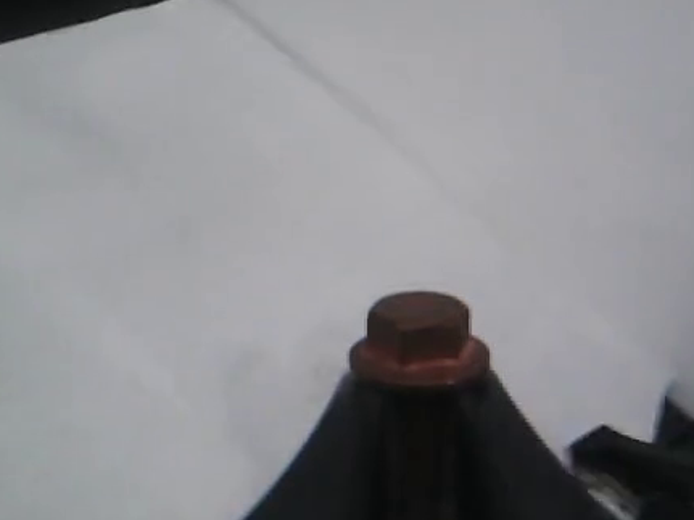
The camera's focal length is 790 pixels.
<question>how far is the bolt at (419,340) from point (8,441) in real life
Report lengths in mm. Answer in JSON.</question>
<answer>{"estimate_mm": 363}</answer>
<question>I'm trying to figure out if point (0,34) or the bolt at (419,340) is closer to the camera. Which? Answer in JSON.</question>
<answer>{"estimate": "bolt at (419,340)"}</answer>
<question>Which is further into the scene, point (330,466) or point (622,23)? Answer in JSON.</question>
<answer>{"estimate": "point (622,23)"}</answer>
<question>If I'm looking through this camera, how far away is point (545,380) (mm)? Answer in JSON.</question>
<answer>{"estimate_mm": 623}</answer>
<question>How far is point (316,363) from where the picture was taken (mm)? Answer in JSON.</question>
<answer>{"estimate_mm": 538}</answer>
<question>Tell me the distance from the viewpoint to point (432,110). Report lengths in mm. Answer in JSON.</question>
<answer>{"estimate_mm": 704}</answer>
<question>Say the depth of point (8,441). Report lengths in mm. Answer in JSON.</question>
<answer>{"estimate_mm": 414}</answer>
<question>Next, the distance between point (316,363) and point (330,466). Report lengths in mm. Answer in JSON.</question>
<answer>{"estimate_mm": 451}</answer>
